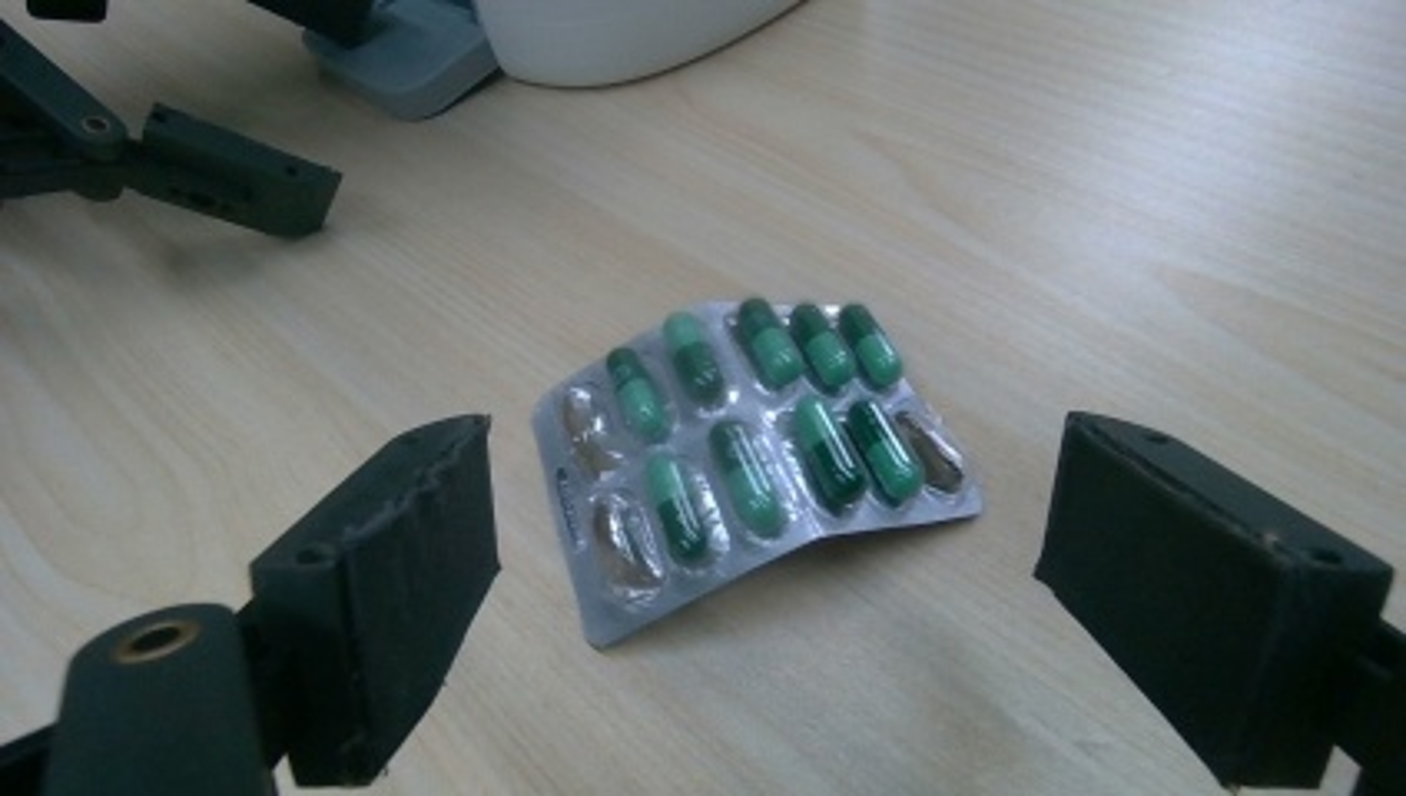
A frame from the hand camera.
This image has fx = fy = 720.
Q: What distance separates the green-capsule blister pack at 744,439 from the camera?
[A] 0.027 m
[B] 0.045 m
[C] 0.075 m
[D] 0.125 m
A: D
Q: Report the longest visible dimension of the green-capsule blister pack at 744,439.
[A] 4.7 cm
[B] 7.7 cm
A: B
